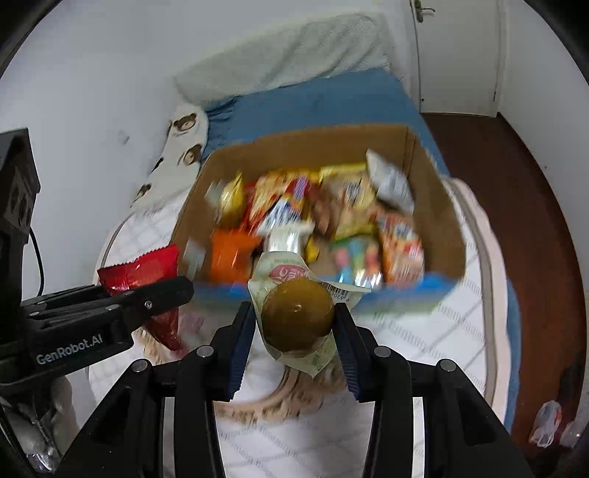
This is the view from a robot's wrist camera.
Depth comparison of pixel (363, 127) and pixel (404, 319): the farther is pixel (363, 127).
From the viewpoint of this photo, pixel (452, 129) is 1243mm away.
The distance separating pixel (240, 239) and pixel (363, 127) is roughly 245mm.
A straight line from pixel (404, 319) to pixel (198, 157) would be 1293mm long.
